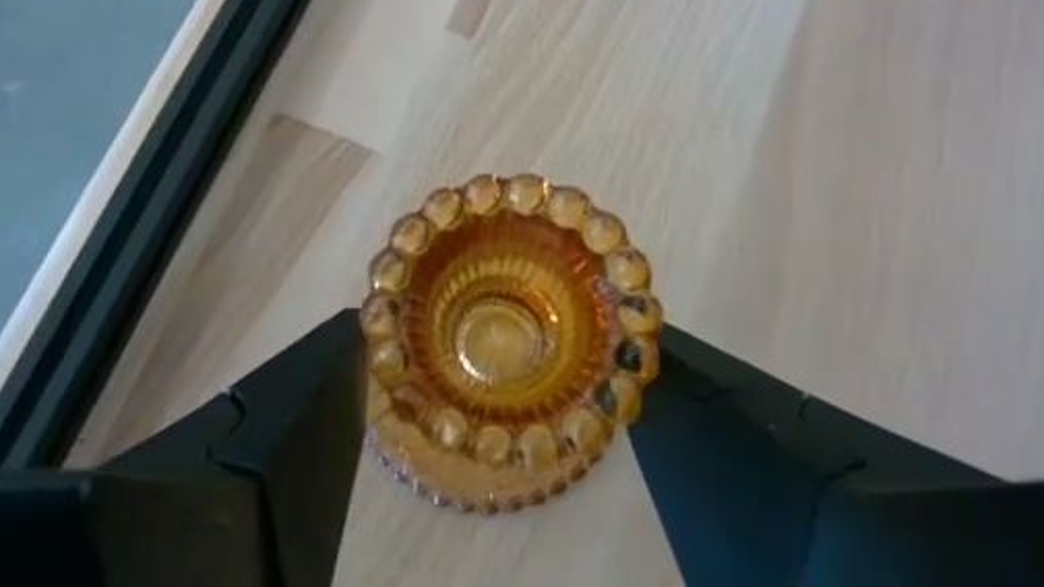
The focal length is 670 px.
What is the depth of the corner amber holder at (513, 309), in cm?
8.8
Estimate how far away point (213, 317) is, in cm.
22.3
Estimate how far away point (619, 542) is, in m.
0.161
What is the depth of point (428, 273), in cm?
9.3
